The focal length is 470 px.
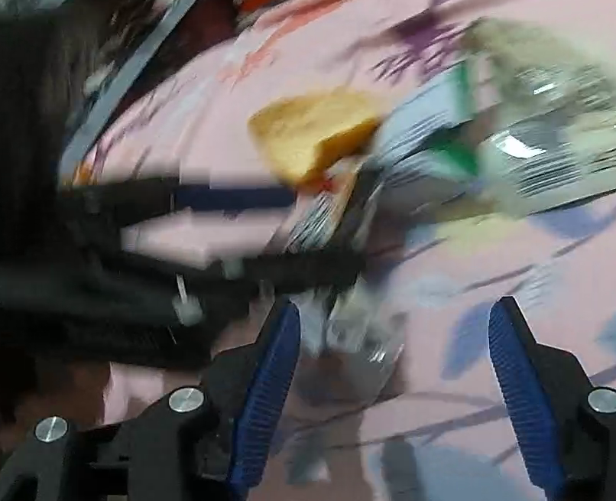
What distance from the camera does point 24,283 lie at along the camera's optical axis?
116 millimetres

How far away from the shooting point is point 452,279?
0.545 feet

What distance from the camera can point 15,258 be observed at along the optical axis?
0.127 m

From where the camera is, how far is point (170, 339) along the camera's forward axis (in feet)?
0.399

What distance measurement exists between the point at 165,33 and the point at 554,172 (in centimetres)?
167.5

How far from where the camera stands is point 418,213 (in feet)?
0.642

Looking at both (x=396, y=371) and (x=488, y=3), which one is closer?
(x=396, y=371)

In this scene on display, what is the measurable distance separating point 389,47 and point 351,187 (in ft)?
0.567

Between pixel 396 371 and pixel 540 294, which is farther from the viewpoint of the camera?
pixel 396 371

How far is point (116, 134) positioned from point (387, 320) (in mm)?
693

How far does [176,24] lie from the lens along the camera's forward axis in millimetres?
1642

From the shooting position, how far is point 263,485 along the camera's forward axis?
0.168 meters

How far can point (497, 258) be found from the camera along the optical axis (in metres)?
0.157

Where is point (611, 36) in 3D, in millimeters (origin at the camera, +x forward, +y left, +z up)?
(180, -148, 105)

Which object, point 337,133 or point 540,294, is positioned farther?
point 337,133

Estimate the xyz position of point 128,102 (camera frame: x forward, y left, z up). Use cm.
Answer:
(138.8, 59.0, 45.2)

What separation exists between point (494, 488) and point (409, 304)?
0.252 feet

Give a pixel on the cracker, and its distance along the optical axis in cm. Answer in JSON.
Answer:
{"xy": [316, 137], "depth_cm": 26.8}
